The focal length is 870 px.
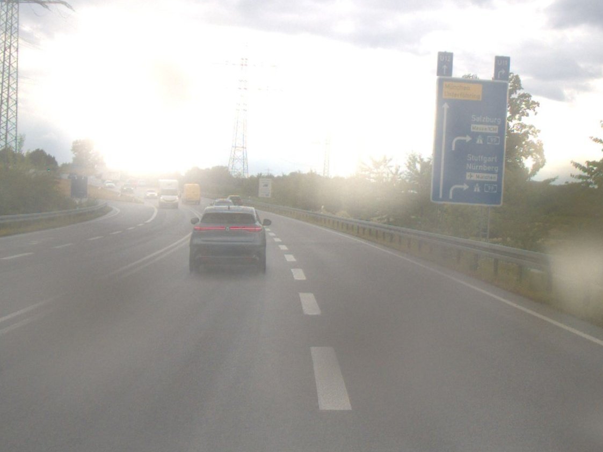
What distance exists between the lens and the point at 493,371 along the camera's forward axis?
27.0 feet

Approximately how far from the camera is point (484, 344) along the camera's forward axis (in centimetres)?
981

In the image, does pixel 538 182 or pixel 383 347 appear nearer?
pixel 383 347

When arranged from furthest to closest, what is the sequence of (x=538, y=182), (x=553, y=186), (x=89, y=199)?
(x=89, y=199) > (x=553, y=186) > (x=538, y=182)

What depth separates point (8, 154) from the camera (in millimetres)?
60815

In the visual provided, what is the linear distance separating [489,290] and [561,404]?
378 inches

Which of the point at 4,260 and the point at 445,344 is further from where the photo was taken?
the point at 4,260

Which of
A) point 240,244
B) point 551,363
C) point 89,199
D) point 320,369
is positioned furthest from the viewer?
point 89,199

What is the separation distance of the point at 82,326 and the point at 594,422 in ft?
23.5

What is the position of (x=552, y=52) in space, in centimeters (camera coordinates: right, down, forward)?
(946, -625, 3236)

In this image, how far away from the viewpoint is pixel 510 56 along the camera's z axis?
33.2 m

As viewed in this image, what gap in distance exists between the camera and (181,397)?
707 centimetres

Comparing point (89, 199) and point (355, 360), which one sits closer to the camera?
point (355, 360)

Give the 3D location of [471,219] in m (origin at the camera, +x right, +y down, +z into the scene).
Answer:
(9.42, -0.34, 47.72)

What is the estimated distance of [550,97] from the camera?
32.5 metres

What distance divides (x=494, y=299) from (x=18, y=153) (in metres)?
51.7

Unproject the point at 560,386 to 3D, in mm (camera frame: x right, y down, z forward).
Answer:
(2266, 1337, 7584)

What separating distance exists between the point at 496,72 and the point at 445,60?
6.77 ft

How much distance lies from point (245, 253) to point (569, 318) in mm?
8022

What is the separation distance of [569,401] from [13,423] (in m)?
4.31

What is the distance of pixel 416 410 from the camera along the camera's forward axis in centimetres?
663

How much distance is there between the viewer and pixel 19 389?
23.8ft

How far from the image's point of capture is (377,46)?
108 ft
